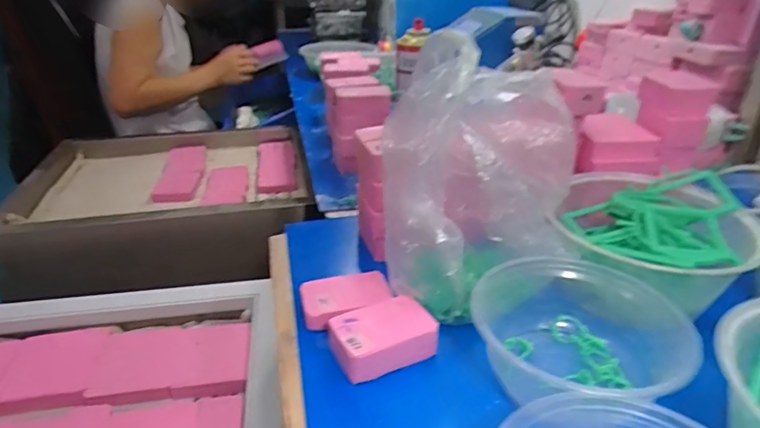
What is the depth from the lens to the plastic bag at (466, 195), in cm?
36.6
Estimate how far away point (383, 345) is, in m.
0.356
